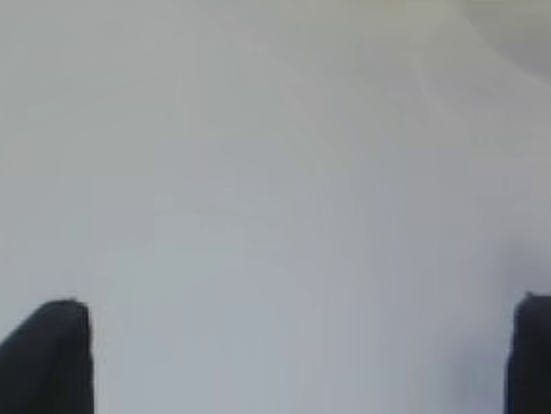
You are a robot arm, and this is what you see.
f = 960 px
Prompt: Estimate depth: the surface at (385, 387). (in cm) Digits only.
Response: 41.2

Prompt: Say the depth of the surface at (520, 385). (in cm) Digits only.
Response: 11.5

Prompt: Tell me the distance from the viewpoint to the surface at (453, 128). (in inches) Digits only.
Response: 18.4

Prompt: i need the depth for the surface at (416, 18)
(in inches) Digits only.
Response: 19.7

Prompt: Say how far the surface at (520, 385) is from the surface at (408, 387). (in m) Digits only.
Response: 0.303

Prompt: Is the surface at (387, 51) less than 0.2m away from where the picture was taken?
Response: no

